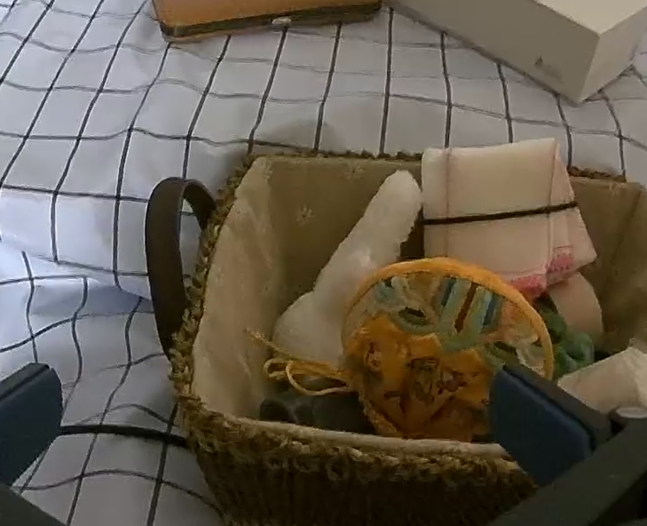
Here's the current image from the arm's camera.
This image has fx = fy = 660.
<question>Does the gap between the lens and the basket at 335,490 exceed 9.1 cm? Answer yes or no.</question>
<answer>Yes</answer>
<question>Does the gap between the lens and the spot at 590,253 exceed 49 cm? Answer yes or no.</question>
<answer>No</answer>
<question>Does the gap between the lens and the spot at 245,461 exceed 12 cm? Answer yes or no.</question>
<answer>Yes</answer>
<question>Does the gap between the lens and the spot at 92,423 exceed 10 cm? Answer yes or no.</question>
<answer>Yes</answer>
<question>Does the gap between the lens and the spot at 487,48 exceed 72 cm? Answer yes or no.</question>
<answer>No</answer>
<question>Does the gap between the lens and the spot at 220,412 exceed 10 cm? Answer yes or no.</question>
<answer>Yes</answer>
